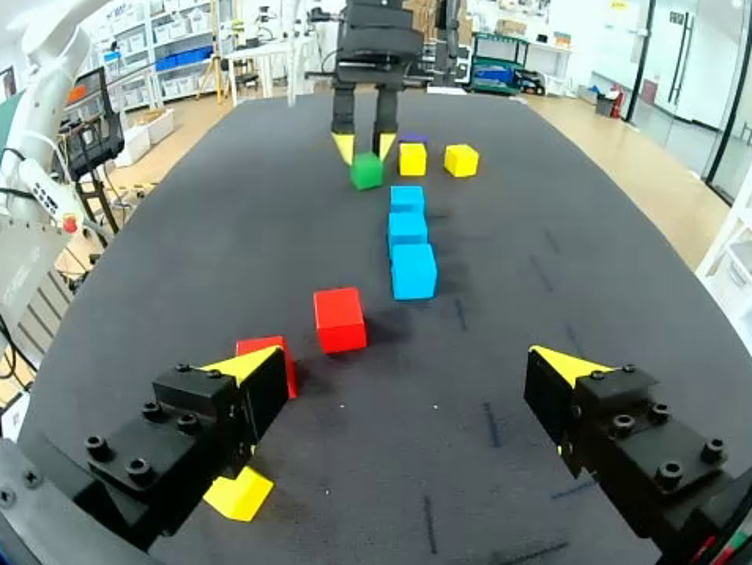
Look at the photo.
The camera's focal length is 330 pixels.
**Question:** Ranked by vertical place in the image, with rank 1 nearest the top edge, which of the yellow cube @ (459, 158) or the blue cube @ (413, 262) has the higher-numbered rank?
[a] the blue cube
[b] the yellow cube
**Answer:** a

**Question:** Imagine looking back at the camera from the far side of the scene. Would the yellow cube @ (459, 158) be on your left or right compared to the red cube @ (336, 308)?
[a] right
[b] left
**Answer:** b

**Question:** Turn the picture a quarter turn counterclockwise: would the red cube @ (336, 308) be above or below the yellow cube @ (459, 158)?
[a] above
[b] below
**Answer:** b

